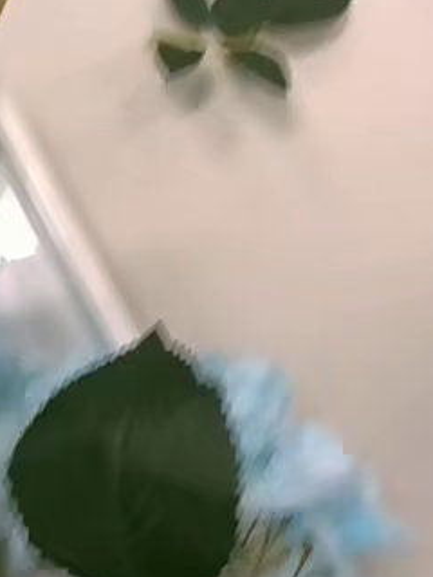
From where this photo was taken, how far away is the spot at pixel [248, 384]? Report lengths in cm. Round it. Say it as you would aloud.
Twenty-seven centimetres
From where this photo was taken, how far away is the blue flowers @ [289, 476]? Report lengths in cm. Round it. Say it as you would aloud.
Twenty-six centimetres
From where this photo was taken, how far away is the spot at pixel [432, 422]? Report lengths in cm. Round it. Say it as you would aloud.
Forty centimetres
